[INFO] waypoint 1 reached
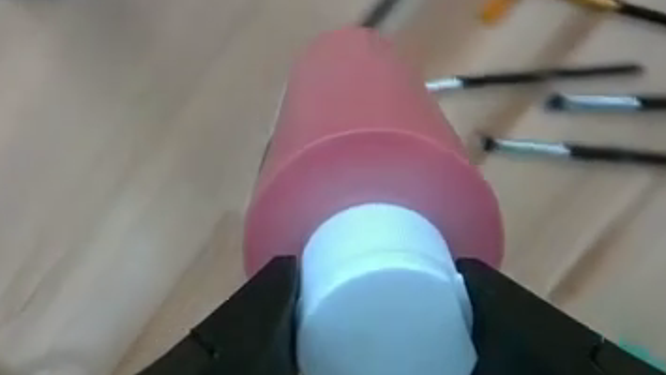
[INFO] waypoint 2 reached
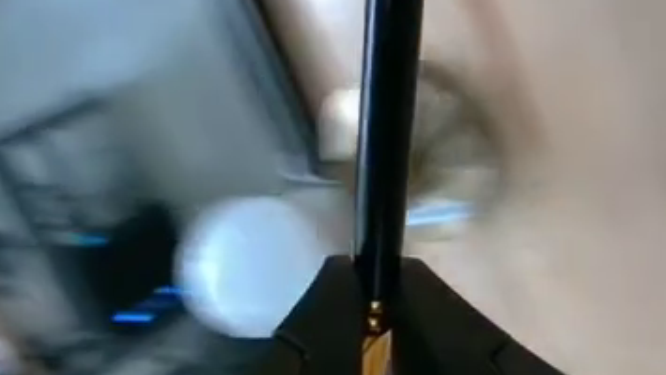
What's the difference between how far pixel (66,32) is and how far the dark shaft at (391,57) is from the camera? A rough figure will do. ~260 centimeters
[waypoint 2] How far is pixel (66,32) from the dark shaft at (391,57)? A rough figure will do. ~294 centimeters
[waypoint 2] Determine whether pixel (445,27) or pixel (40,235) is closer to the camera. pixel (445,27)
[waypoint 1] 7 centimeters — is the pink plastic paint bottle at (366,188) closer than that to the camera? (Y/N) N
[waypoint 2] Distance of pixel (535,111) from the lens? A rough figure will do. ~28 centimeters
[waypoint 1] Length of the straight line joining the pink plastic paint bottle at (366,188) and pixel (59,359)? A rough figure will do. ~32 centimeters
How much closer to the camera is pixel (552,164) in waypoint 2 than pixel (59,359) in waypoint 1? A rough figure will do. 7 centimeters
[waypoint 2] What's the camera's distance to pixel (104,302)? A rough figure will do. ~264 centimeters
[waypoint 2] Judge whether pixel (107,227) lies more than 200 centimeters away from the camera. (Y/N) Y
